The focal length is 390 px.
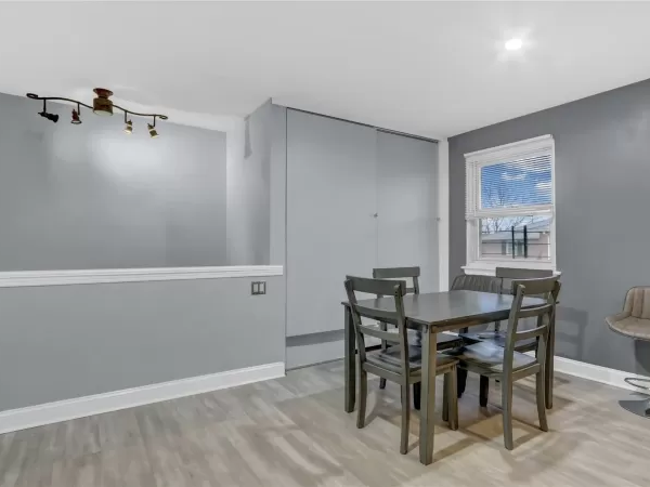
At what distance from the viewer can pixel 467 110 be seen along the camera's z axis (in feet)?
12.0

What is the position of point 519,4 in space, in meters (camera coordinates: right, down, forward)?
(1.04, -1.28, 2.00)

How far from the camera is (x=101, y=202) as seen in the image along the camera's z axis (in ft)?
12.7

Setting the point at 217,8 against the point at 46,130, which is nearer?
the point at 217,8

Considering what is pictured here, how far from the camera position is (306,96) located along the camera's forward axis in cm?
339

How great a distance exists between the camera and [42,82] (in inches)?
126

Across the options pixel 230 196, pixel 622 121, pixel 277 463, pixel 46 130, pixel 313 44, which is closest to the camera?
pixel 277 463

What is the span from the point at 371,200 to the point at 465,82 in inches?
58.1

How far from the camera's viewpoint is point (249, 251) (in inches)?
156

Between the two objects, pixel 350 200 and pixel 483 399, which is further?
pixel 350 200

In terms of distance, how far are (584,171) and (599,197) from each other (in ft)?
0.89

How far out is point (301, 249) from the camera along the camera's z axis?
3667mm

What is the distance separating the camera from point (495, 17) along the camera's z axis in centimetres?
212

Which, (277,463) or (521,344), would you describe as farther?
(521,344)

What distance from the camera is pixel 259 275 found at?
3.45 m

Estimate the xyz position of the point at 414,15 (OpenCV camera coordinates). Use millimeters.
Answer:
(505, -1276, 2134)

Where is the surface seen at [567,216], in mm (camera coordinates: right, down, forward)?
(2213, -242, 3369)

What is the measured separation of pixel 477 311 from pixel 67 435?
8.49 ft

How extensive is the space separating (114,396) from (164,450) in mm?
844

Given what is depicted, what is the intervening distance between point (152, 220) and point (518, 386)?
3757 mm

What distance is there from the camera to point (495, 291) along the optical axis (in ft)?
10.5

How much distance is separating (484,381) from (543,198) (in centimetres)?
197

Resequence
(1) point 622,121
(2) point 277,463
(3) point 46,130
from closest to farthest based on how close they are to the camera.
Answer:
(2) point 277,463
(1) point 622,121
(3) point 46,130
